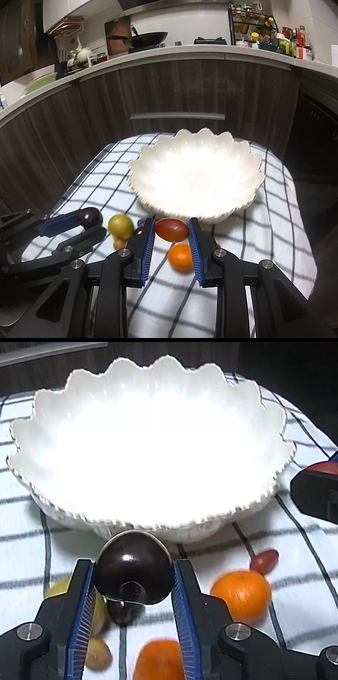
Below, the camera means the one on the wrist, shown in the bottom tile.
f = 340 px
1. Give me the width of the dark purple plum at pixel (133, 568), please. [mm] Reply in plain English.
Around 28 mm, I'd say.
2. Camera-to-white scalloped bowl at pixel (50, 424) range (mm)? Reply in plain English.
373 mm or so.
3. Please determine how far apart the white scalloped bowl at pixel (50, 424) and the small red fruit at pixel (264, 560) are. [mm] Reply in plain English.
Estimated: 268 mm.
